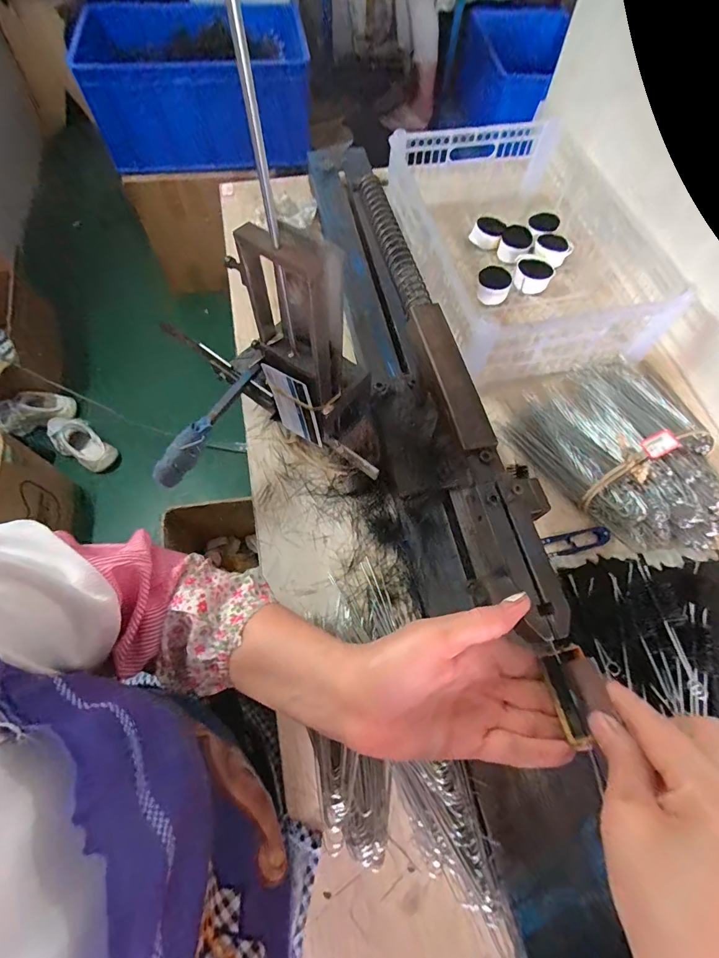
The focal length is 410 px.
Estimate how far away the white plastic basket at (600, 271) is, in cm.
58.2
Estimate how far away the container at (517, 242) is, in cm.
62.2
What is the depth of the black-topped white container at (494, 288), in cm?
59.0
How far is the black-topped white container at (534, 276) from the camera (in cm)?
60.0
